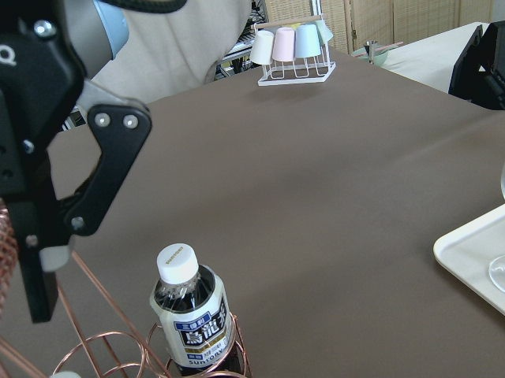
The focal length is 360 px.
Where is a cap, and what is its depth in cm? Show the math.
Pixel: (177, 263)
Edges: (158, 268), (196, 259)
Span in the image = √((196 - 158)² + (268 - 259)²) = 39 px
Actual span ≈ 3.0 cm
Depth = focal length · actual span / span in the image = 360 · 3.0 / 39 = 27.7 cm
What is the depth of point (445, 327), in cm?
40.9
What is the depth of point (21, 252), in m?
0.176
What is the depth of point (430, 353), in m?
0.390
